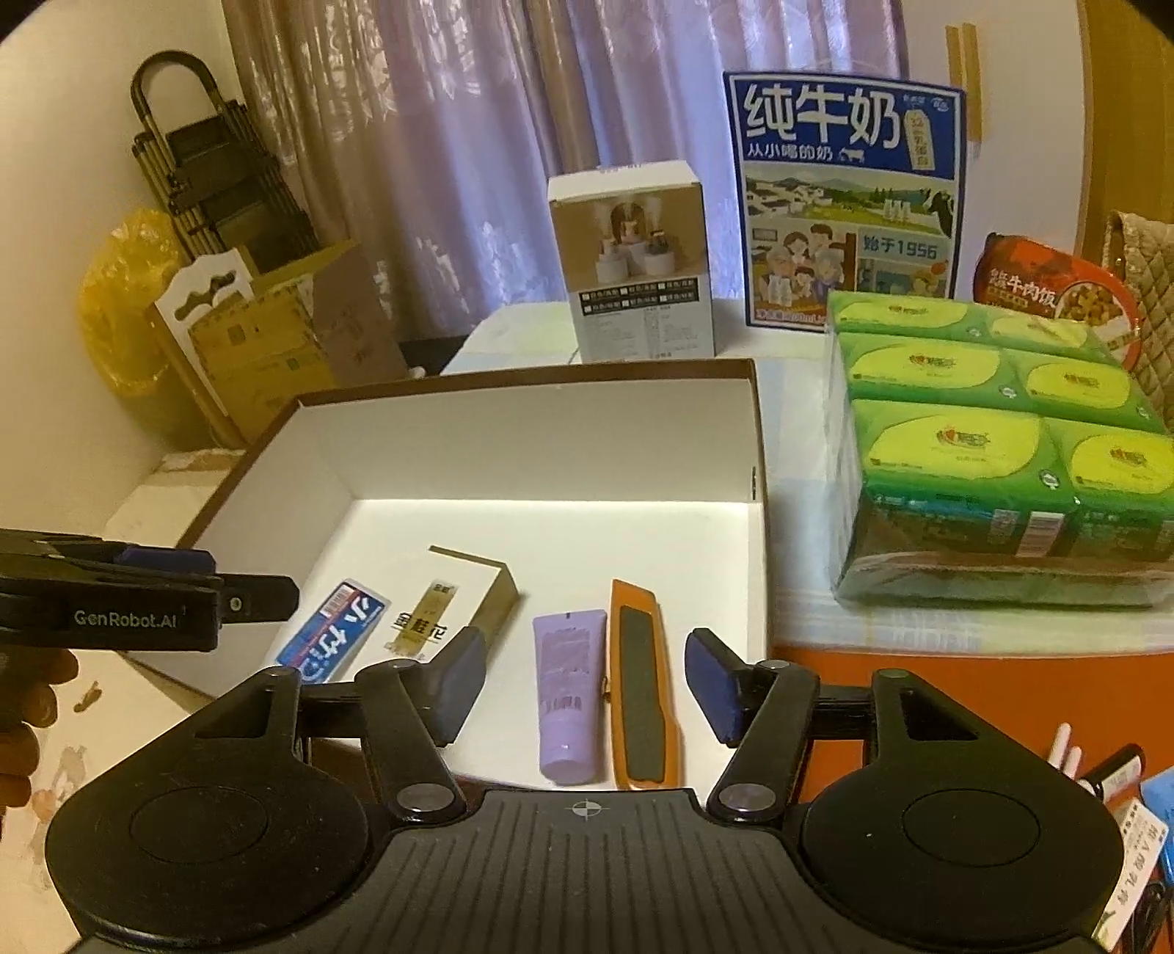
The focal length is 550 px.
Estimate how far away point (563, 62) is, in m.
0.99
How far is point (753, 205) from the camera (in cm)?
46.0
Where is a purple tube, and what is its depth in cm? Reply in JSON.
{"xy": [566, 690], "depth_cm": 28.6}
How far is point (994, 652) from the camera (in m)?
0.26
